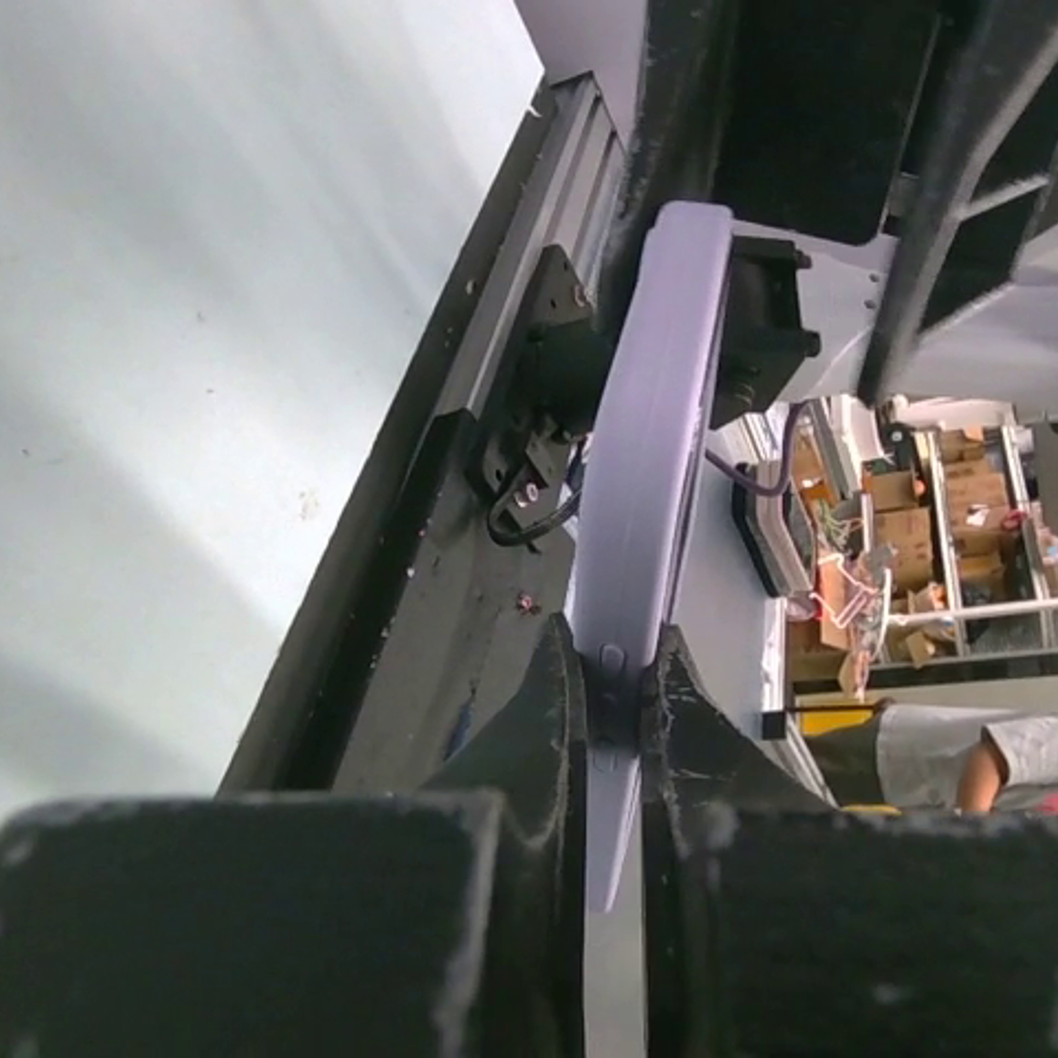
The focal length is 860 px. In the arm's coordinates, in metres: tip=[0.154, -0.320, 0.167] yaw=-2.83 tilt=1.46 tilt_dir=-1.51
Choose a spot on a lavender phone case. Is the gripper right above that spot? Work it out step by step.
Lavender phone case: pixel (653, 419)
Where the gripper would land: (27, 721)
Offset right in the picture ≈ -0.047 m, ignoring height (the point only appears right of the landing spot because of the viewpoint)
Offset up in the picture ≈ 0.011 m
Picture right, in the arm's axes = (cos(yaw), sin(yaw)) = (cos(-2.83), sin(-2.83)) = (-0.952, -0.307)
Picture up, in the arm's axes = (-sin(yaw), cos(yaw)) = (0.307, -0.952)
Move = offset right · picture right + offset up · picture up = -0.047 · (-0.952, -0.307) + 0.011 · (0.307, -0.952) = (0.048, 0.004) m
Goal = tip + move = (0.154, -0.320) + (0.048, 0.004) = (0.202, -0.316) m
Distance to move = √(0.048² + 0.004²) = 0.048 m
Lined up (within 0.02 m)? 0.048 ≥ 0.02, so no
